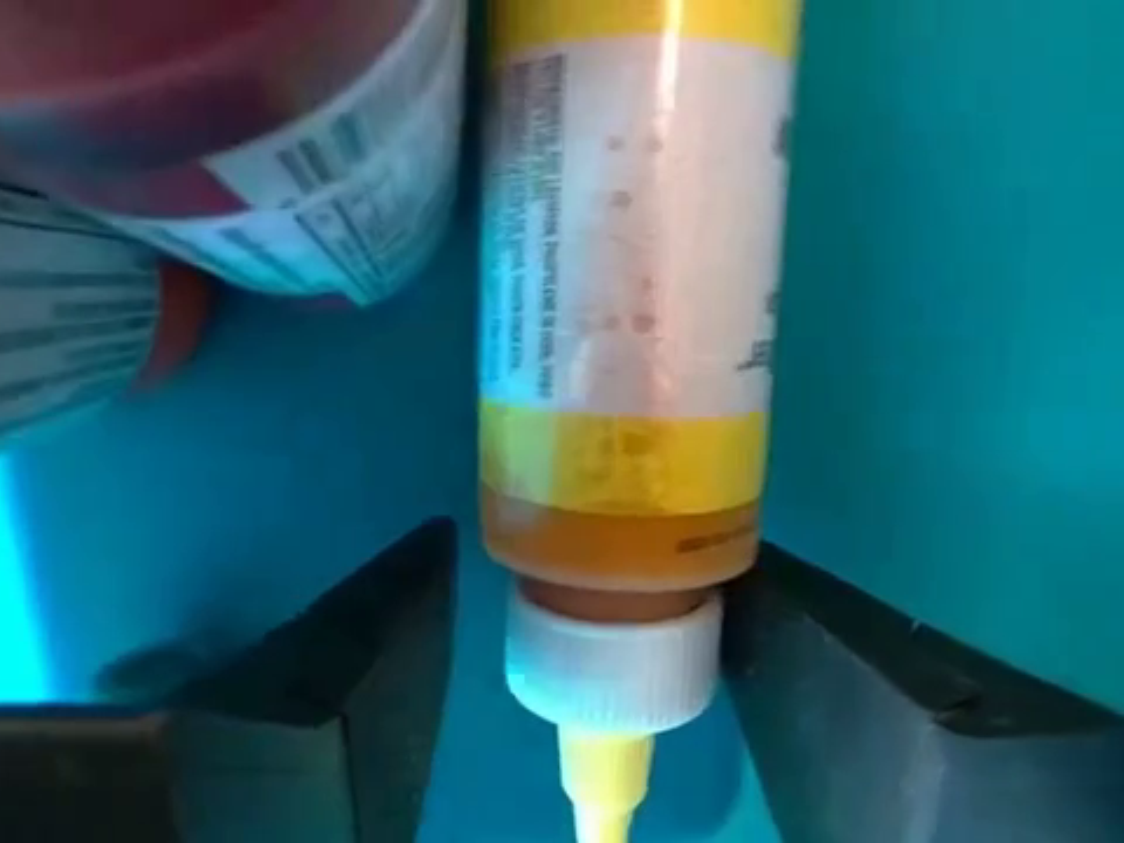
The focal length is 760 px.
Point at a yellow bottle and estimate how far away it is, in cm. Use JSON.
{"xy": [642, 83], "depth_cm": 7.1}
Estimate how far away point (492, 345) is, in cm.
8.4
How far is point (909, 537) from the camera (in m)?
0.118
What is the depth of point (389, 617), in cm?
7.4
